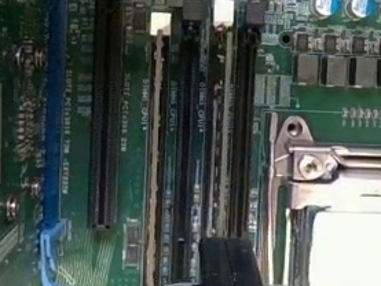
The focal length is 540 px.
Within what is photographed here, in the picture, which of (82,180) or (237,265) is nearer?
(237,265)

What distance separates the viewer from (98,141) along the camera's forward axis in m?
0.19

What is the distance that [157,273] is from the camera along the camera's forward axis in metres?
0.20

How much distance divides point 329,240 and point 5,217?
11.1 cm

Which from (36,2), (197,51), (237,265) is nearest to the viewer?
(237,265)

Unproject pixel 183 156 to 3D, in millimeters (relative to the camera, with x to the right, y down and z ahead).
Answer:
(-2, 4, 193)

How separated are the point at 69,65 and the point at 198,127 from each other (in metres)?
0.05

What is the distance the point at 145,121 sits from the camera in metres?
0.19

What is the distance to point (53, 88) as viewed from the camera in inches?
7.41

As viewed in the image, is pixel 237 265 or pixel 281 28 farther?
pixel 281 28

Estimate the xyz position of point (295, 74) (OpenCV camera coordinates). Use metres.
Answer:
(0.037, -0.024, 0.193)

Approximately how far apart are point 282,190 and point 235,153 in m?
0.02

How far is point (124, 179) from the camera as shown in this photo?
196 millimetres

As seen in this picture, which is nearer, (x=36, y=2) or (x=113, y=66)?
(x=36, y=2)

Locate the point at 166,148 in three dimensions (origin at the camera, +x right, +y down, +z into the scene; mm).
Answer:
(-8, 2, 193)

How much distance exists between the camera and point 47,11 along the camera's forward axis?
0.17 meters

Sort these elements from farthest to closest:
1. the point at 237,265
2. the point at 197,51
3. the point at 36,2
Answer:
the point at 197,51, the point at 36,2, the point at 237,265

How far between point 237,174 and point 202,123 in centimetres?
2.2

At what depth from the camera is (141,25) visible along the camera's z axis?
0.19 metres

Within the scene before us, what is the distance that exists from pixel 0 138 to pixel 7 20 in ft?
0.10

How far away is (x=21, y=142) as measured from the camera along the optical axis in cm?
15.6

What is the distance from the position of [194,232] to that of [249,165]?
31mm

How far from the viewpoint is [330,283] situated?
0.20 metres
